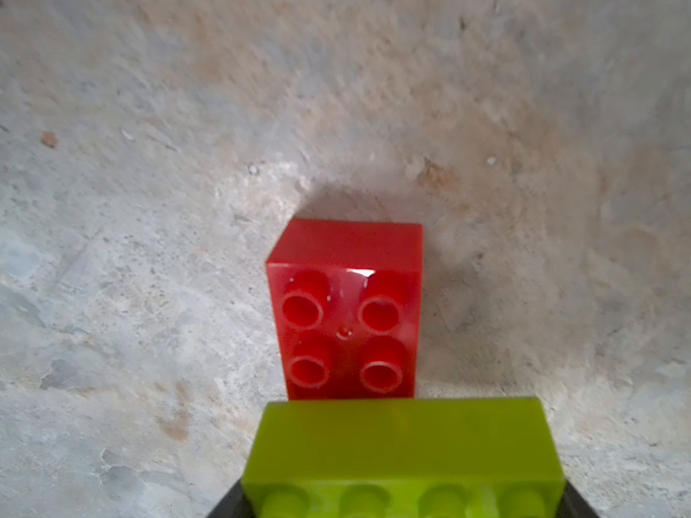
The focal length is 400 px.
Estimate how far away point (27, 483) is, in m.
0.167
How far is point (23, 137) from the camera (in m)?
0.093
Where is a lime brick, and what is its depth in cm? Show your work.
Pixel: (378, 484)
Edges: (244, 489), (563, 486)
Size in pixels = sqrt((563 - 244)**2 + (489 - 486)**2) = 319 px
True size ~ 6.2 cm
Depth = focal length * true size / size in pixels = 400 * 6.2 / 319 = 7.8 cm
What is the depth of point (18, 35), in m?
0.084
